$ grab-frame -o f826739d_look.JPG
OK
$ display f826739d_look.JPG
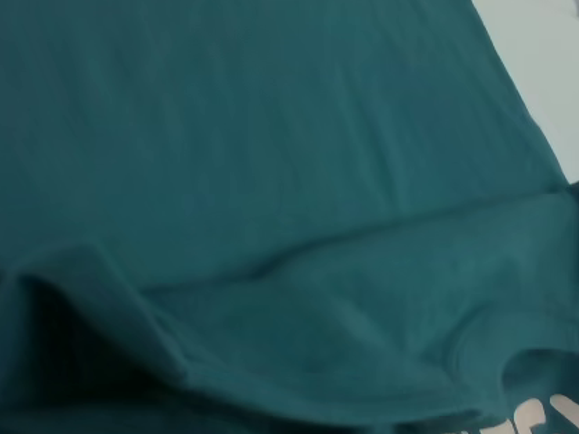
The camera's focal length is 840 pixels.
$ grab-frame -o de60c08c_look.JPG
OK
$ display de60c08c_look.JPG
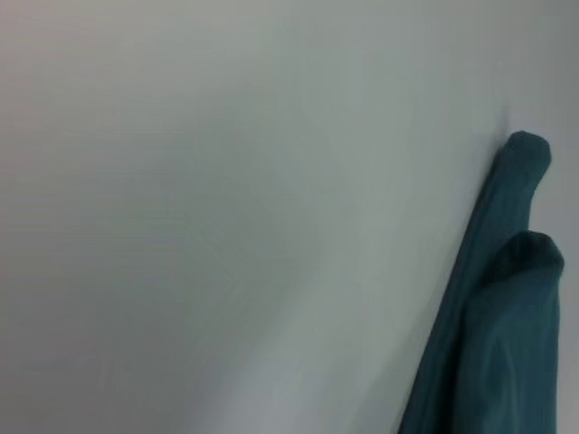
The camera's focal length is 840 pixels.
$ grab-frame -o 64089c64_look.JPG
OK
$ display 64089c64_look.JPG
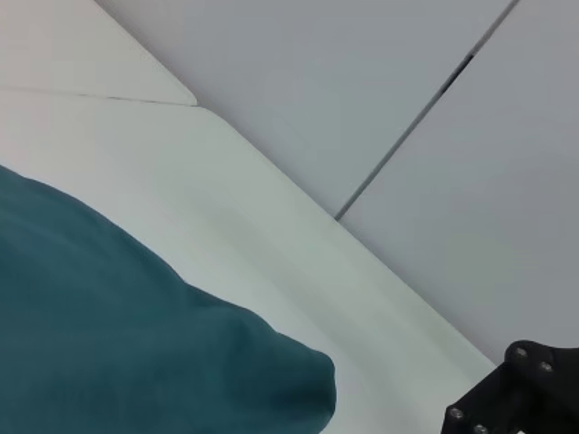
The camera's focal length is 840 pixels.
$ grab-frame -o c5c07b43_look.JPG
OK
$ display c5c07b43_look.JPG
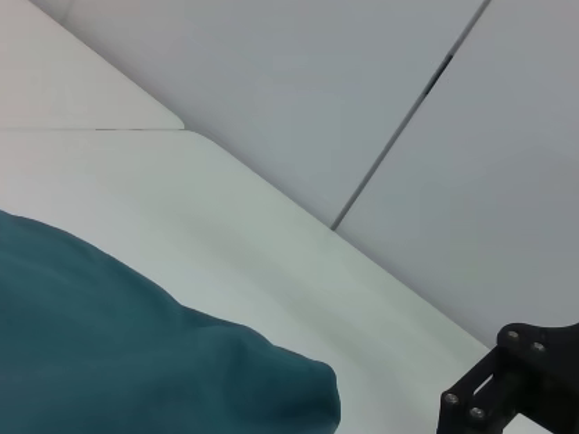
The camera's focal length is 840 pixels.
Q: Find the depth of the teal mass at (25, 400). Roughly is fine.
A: 0.27 m
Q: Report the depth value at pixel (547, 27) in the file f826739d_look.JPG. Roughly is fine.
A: 0.80 m
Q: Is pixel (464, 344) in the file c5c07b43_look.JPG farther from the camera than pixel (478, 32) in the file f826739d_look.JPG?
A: yes
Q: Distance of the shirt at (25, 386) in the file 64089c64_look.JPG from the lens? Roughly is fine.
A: 0.26 m
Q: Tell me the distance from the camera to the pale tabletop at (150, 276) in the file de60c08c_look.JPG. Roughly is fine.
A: 0.12 m
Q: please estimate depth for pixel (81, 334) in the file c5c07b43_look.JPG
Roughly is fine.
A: 0.34 m
